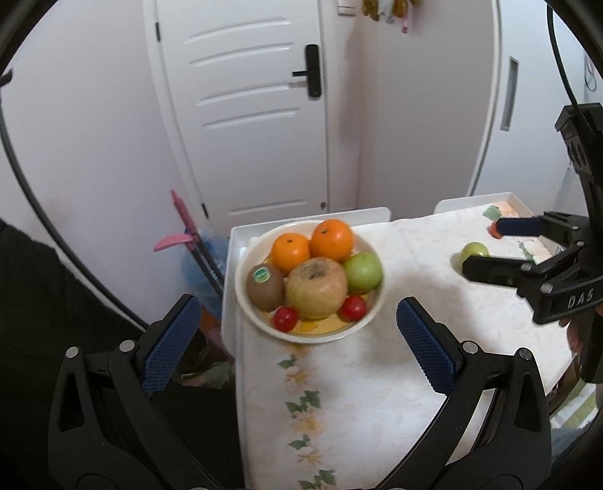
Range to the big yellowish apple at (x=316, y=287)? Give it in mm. 237 mm
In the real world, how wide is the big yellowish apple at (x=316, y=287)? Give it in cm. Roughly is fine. 7 cm
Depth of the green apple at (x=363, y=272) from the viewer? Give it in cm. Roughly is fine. 27 cm
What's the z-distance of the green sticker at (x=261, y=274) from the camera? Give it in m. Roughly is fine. 0.28 m
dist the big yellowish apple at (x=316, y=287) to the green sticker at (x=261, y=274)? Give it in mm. 78 mm
